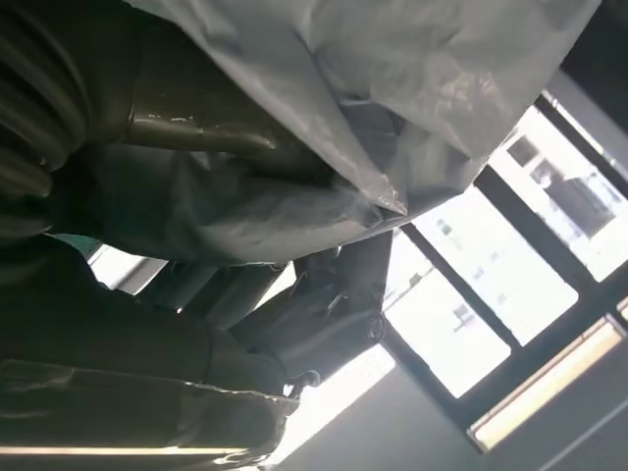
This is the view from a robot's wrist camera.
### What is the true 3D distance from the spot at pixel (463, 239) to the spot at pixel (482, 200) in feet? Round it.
1

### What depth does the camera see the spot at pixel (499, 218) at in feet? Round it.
9

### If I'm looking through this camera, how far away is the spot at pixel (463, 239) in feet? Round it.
9

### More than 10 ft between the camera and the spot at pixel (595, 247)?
no

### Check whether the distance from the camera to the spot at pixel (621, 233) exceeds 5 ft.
yes

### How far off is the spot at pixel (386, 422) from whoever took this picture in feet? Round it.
8

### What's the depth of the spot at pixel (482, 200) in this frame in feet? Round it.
9

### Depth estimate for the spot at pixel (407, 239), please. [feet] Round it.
9

